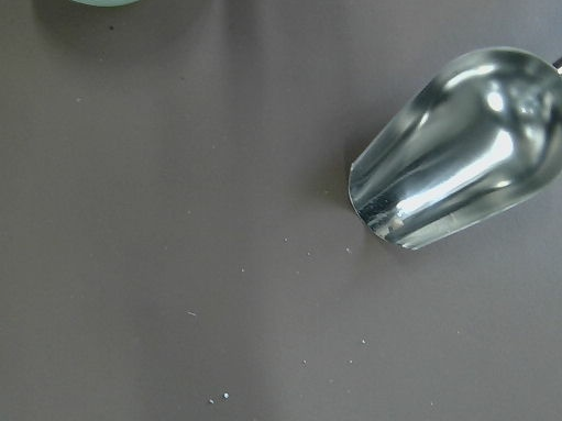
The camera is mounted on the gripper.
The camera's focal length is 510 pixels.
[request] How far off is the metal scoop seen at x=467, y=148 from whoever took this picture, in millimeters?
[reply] Maybe 331 millimeters.
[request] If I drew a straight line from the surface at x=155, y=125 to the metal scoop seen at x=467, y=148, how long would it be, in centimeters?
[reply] That's roughly 21.5 centimeters.
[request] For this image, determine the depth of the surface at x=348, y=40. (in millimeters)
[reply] The depth is 361 millimeters.
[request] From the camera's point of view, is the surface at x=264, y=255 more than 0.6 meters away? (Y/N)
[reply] N
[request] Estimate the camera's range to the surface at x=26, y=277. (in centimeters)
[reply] Roughly 36.2 centimeters from the viewpoint.
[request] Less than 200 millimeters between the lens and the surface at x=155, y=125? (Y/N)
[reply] N
